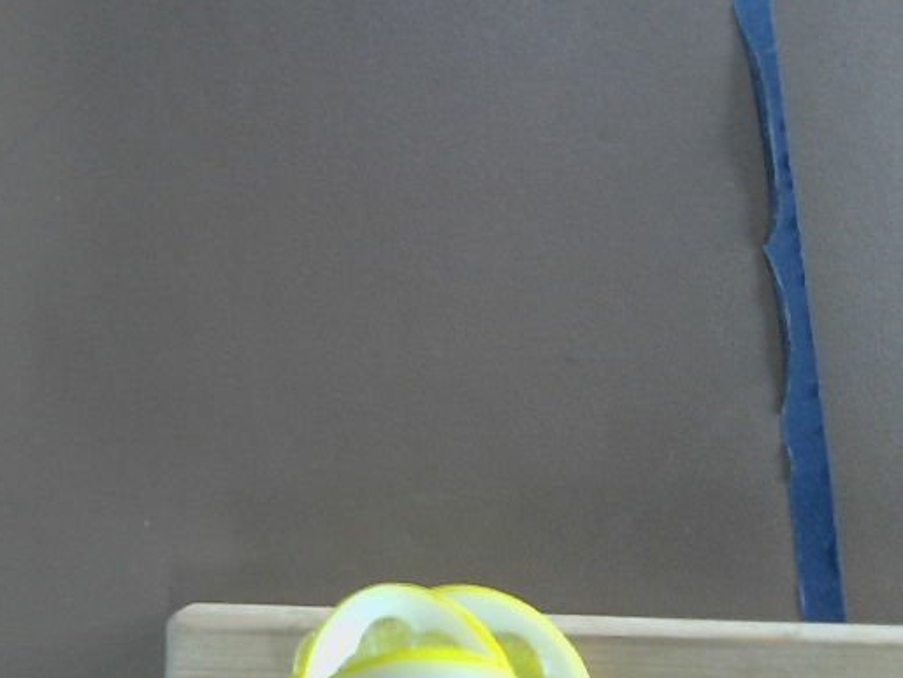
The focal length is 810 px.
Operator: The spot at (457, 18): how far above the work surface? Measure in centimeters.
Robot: 0.0
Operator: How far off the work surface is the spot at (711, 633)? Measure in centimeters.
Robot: 1.6
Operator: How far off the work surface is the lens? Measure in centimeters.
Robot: 21.9
